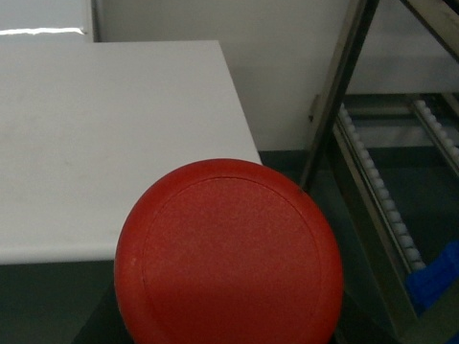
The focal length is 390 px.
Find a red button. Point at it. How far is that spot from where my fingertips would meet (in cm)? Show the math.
Where the fingertips would meet: pixel (212, 243), depth ≈ 10.0 cm
Red button: pixel (229, 281), depth ≈ 6.2 cm
Ahead = object depth − fingertip depth = 6.2 − 10.0 = -3.8 cm
Right of the fingertips ≈ -0.1 cm
Down from the fingertips ≈ -0.2 cm
Straight-line distance = √(ahead² + right² + down²) = √((-3.8)² + (-0.1)² + (-0.2)²) = 3.8 cm
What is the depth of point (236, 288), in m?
0.062
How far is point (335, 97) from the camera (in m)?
1.078
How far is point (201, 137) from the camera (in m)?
0.552
